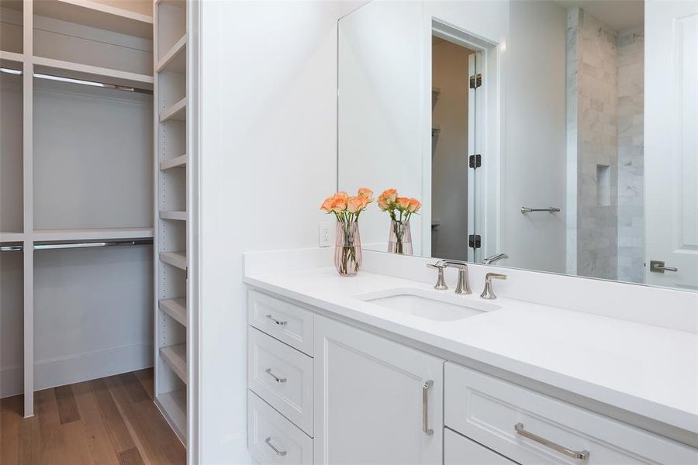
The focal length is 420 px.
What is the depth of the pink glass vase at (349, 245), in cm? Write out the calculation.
Edges: (349, 222), (349, 276)
True size ≈ 22.0 cm
Size in pixels = 276 − 222 = 54 px
Distance from the camera = focal length × true size / size in pixels = 420 × 22.0 / 54 = 171.1 cm
